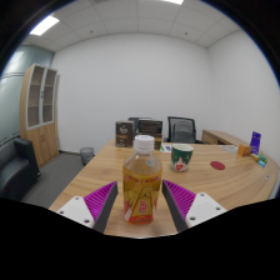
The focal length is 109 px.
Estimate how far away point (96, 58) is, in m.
1.44
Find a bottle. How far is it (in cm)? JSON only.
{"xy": [143, 183], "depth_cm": 14.7}
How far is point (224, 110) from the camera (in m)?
1.40
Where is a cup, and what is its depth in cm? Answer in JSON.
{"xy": [182, 158], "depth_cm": 37.5}
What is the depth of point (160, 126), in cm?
59.9
